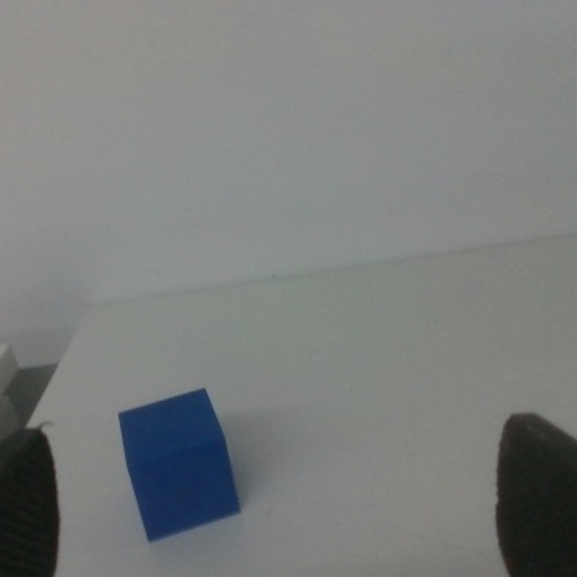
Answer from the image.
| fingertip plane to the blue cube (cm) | 20.3 |
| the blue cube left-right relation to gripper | left |
